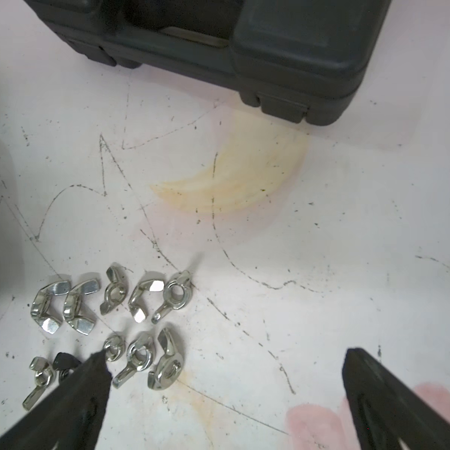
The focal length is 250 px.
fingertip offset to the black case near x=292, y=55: 3 cm to the right; 10 cm up; 8 cm forward.
